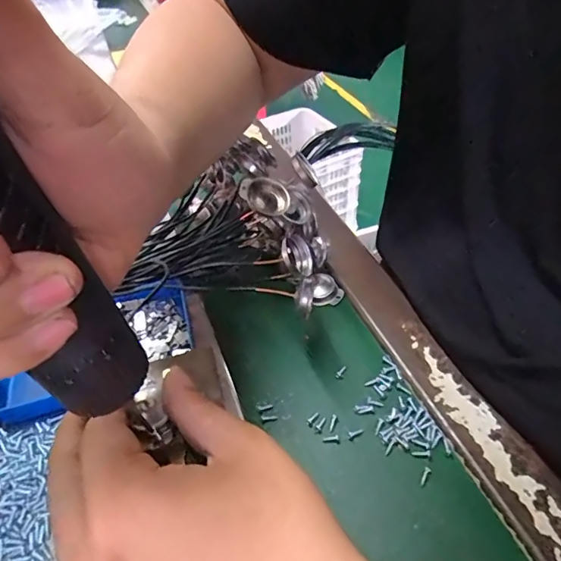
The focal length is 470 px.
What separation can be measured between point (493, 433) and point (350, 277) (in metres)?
0.139

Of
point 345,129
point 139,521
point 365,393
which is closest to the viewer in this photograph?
point 139,521

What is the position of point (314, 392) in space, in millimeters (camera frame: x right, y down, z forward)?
(21, 69, 288)

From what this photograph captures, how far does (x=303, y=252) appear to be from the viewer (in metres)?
0.275

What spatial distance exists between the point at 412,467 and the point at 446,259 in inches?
5.62

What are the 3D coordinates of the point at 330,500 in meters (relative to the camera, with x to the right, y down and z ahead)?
(0.026, 0.113, 0.241)

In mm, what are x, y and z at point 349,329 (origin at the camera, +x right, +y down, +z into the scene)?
(48, 34, 325)

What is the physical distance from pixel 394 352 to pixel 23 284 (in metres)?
0.241

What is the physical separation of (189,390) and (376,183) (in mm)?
1425

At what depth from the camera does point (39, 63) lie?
10.3 centimetres

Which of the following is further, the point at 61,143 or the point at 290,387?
the point at 290,387

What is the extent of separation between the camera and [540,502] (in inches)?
9.04

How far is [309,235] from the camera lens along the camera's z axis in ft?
1.143

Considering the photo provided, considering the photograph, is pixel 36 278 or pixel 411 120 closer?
pixel 36 278

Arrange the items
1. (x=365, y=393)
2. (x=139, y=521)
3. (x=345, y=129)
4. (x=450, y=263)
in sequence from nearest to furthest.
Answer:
(x=139, y=521) → (x=365, y=393) → (x=450, y=263) → (x=345, y=129)

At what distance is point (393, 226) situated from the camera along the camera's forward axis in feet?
1.197

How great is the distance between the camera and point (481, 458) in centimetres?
24.8

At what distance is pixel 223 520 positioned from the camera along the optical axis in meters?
0.153

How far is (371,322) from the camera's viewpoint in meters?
0.322

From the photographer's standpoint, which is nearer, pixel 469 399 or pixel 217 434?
pixel 217 434

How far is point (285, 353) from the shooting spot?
31.1cm

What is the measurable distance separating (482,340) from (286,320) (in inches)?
5.00

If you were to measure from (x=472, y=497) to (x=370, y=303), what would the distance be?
13.7 centimetres
